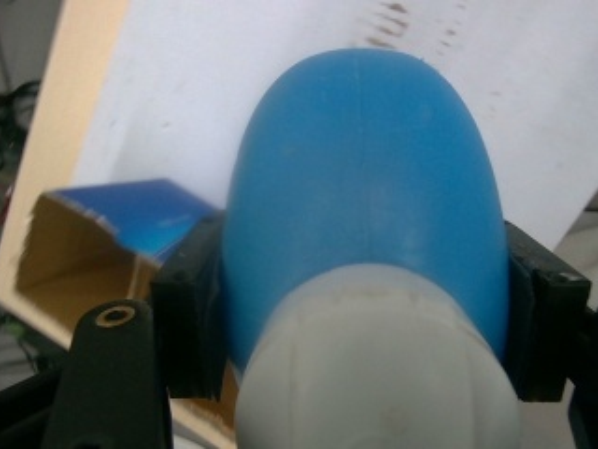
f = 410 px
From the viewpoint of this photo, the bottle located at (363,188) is 7.7 cm away.
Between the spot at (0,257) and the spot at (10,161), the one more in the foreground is the spot at (0,257).
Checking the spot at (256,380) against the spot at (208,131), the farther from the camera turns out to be the spot at (208,131).
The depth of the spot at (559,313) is 7.2 cm.
